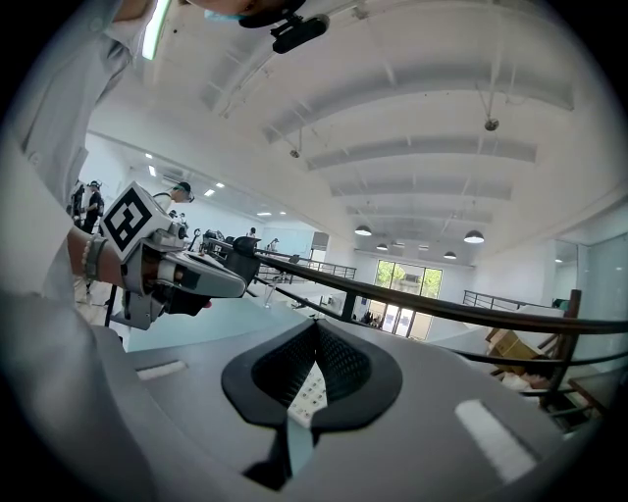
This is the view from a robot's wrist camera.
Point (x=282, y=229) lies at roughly 6023 millimetres from the camera.
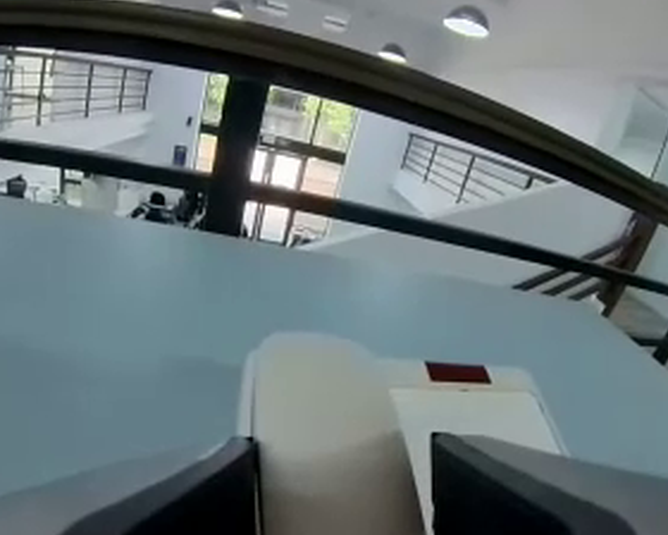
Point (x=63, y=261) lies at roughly 306 millimetres from the camera.
